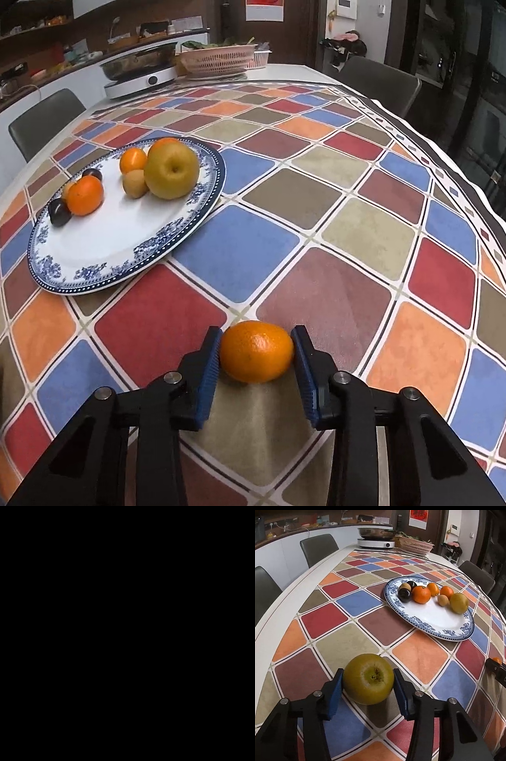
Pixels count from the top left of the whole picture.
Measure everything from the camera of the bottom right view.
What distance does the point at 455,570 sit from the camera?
57.2cm

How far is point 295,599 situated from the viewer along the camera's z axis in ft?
0.708

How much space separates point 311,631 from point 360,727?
151 millimetres

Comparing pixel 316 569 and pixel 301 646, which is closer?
pixel 301 646

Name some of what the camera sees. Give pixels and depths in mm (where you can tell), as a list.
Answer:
- green-yellow apple (368,679): 87 mm
- desk (255,649)
- checked tablecloth (335,614): 191 mm
- steel pan (376,538): 546 mm

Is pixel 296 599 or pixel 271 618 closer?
pixel 271 618

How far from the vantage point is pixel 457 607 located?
0.702 feet

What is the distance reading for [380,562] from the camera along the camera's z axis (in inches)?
15.64

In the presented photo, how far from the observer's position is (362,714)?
0.104m

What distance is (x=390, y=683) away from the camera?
0.096m

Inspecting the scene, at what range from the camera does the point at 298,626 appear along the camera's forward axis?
0.549 ft

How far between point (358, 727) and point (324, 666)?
0.083m

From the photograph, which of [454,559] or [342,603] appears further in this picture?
[454,559]

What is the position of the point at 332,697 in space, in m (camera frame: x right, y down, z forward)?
(-0.033, 0.044, 0.071)

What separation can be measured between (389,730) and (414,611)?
190 millimetres

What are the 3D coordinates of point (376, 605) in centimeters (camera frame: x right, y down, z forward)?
(-0.6, -5.6, 21.6)

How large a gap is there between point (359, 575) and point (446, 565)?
2.173 ft

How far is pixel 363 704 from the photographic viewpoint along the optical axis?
0.090 m
